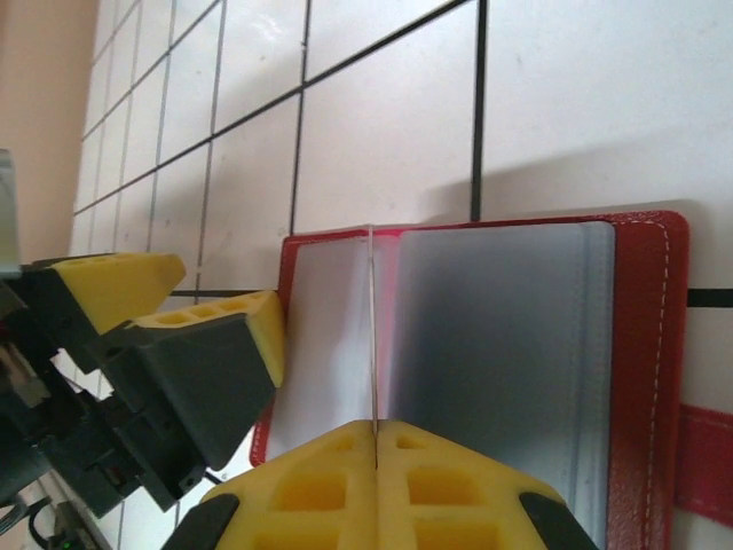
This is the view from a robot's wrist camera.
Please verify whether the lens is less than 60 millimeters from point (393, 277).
No.

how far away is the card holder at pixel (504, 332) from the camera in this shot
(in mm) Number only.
114

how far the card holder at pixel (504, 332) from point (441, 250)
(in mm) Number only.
31

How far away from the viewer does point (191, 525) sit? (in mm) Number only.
57

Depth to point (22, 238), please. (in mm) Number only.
593

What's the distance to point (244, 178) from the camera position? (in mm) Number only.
252

